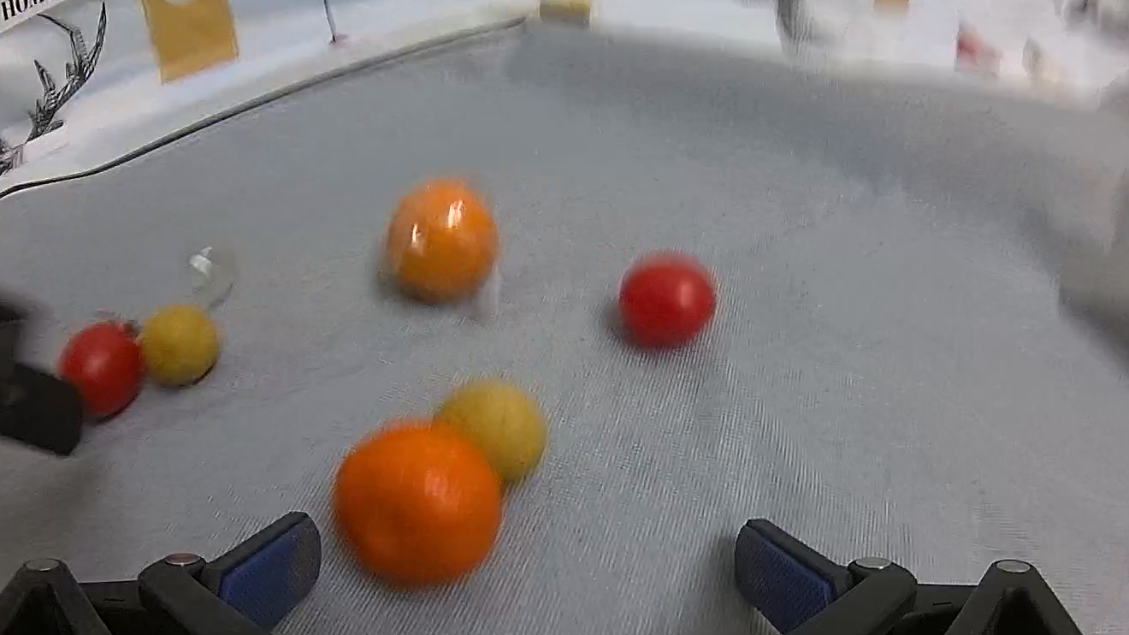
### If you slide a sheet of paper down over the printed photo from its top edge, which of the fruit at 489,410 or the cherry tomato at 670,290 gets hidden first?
The cherry tomato

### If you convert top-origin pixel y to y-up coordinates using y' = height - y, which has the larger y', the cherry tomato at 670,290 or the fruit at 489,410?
The cherry tomato

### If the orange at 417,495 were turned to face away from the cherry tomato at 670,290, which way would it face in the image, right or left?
Left

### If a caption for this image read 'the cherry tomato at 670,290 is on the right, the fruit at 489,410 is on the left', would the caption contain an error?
No

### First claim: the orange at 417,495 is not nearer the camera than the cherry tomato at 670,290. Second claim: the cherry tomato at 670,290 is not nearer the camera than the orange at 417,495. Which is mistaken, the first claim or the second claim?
The first claim

